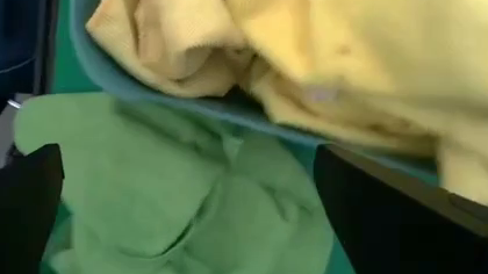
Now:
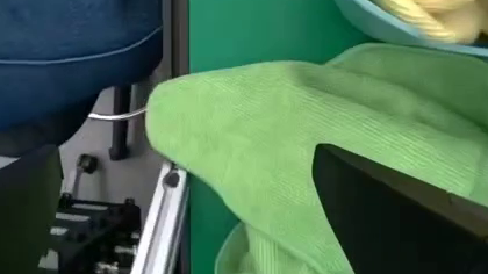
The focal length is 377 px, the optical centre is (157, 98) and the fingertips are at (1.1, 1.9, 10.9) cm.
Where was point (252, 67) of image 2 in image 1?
[91, 95]
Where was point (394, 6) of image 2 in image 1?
[135, 73]
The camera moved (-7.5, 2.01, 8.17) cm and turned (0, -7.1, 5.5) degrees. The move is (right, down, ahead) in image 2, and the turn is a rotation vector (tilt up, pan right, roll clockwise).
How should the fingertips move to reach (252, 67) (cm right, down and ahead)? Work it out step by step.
In image 1: (91, 95)
Lens distortion: small
With the camera's turn undone = (91, 95) rotated by (0, 7.1, -5.5) degrees = (138, 99)
Disparity in x = 138 - 252 = -114 px
Pixels from centre = 138 - 157 = -19 px
Depth = (focal length × move right - pixels from centre × move ahead) / disparity = (377 × (-7.5) - (-19) × 8.17) / (-114) = (-2827.5 - (-155.23)) / (-114) = -2672.27 / (-114) = 23.4 cm
Right of the camera = (x - centre x) × depth / focal length = (252 - 157) × 23.4 / 377 = 5.9 cm
Down from the camera = (y - centre y) × depth / focal length = (67 - 98) × 23.4 / 377 = -1.9 cm
Offset = (right, down, depth) - fingertips = (5.9, -1.9, 23.4) - (1.1, 1.9, 10.9) = (4.8, -3.8, 12.5) cm
If I closed now, would that point be between the fingertips? no
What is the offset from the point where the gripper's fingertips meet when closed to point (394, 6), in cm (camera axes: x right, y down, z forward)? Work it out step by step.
In image 1: (135, 73)
Lens distortion: small
With the camera's turn undone = (135, 73) rotated by (0, 7.1, -5.5) degrees = (179, 73)
Disparity in x = 179 - 394 = -215 px
Pixels from centre = 179 - 157 = 22 px
Depth = (focal length × move right - pixels from centre × move ahead) / disparity = (377 × (-7.5) - 22 × 8.17) / (-215) = (-2827.5 - 179.74) / (-215) = -3007.24 / (-215) = 14.0 cm
Right of the camera = (x - centre x) × depth / focal length = (394 - 157) × 14.0 / 377 = 8.8 cm
Down from the camera = (y - centre y) × depth / focal length = (6 - 98) × 14.0 / 377 = -3.4 cm
Offset = (right, down, depth) - fingertips = (8.8, -3.4, 14.0) - (1.1, 1.9, 10.9) = (7.7, -5.3, 3.1) cm
If I closed now, would that point be between the fingertips? no
